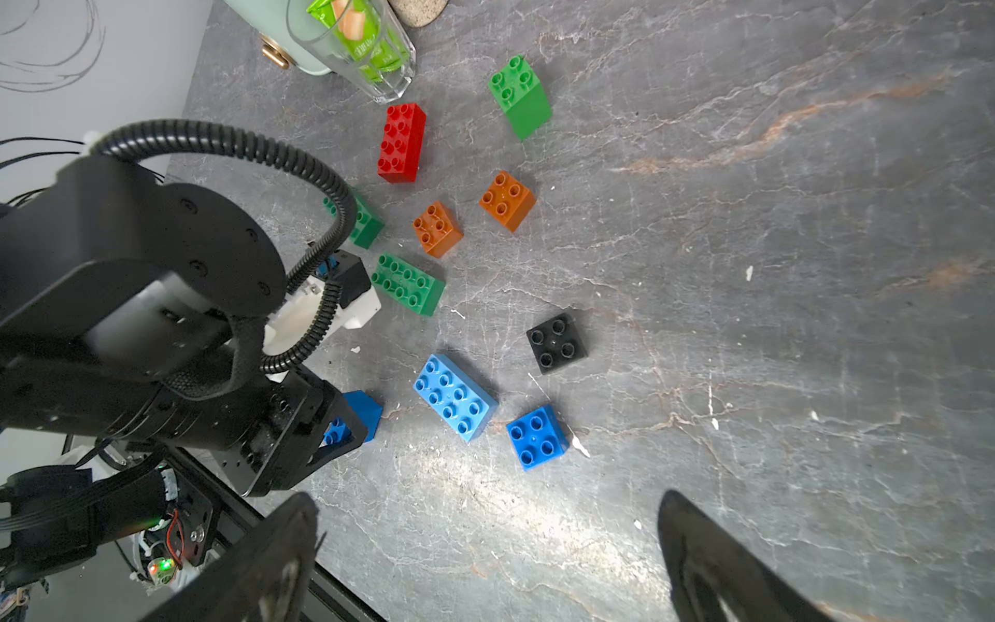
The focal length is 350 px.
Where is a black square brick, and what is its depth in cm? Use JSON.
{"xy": [556, 342], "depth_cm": 24.2}
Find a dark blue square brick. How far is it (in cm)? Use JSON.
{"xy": [537, 437], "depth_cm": 24.0}
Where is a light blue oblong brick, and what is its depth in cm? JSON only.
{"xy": [455, 395], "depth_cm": 26.6}
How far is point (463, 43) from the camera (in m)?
0.33
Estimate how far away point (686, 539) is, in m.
0.08
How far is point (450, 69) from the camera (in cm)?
33.6
